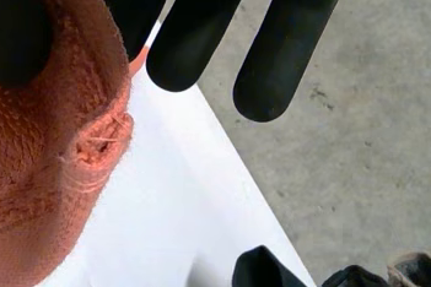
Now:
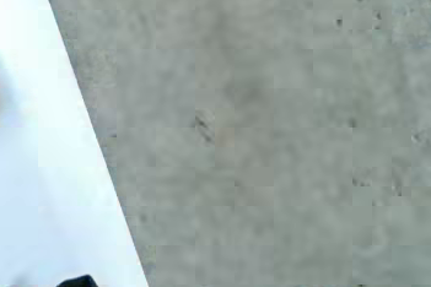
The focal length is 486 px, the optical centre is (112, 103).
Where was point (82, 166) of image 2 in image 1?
[217, 154]
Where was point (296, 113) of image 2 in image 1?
[417, 65]
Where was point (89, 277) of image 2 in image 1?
[263, 247]
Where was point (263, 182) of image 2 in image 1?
[395, 138]
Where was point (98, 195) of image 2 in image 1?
[236, 178]
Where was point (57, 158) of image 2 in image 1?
[196, 152]
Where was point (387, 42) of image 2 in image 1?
out of view
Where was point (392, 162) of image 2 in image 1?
out of view
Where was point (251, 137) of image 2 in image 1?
[374, 97]
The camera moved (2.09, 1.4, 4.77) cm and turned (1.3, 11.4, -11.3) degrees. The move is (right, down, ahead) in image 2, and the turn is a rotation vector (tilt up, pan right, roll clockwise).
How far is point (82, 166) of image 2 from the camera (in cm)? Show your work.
Same point in image 1: (217, 154)
Lens distortion: small
Corrected for the turn = (217, 154) rotated by (-1.3, -11.4, 11.3) degrees = (107, 174)
Shift in x = 107 - 82 = 25 px
Pixels from centre = 107 - 112 = -5 px
Depth = (focal length · move right - pixels from centre · move ahead) / shift = (486 · 2.09 - (-5) · 4.77) / 25 = (1015.74 - (-23.85)) / 25 = 1039.59 / 25 = 41.6 cm
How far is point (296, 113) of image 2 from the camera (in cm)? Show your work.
Same point in image 1: (417, 65)
Lens distortion: too large to triangulate
Depth ≈ 47.0 cm
